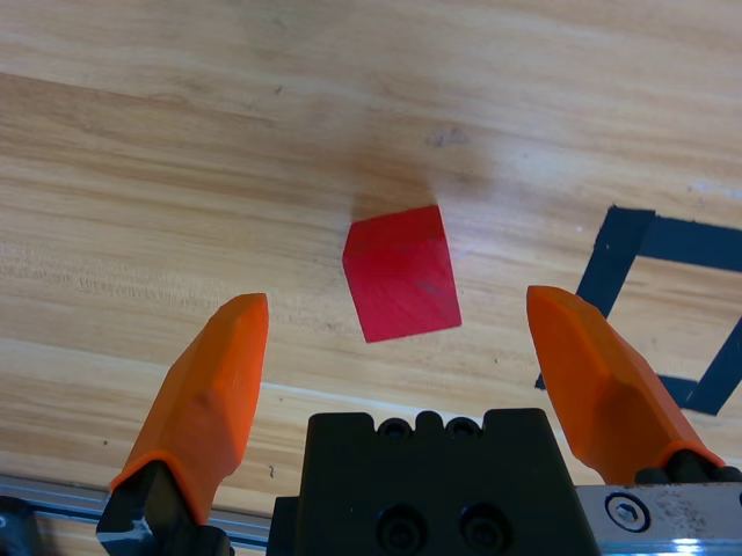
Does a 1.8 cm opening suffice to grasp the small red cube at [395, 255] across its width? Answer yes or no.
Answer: No
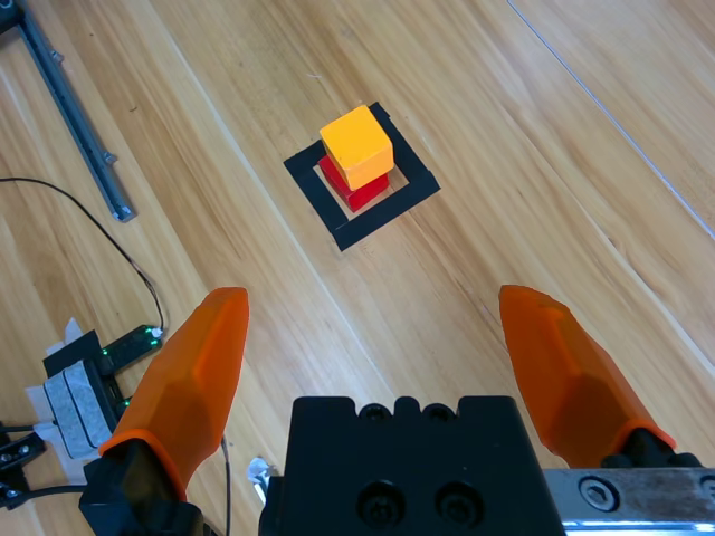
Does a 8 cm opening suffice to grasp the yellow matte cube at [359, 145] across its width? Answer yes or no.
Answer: Yes
